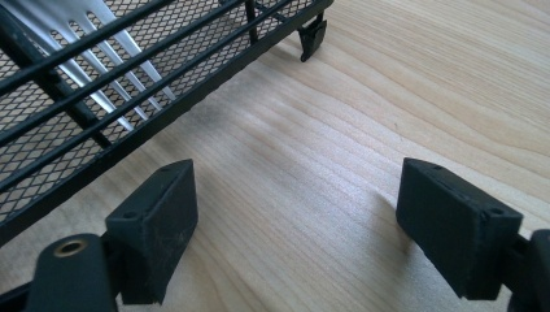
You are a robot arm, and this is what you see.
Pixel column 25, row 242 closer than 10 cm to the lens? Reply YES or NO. NO.
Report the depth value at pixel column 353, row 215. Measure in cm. 13.3 cm.
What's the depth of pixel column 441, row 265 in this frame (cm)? 7.9 cm.
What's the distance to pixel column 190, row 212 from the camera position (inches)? 3.7 in.
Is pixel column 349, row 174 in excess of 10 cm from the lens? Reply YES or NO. YES.
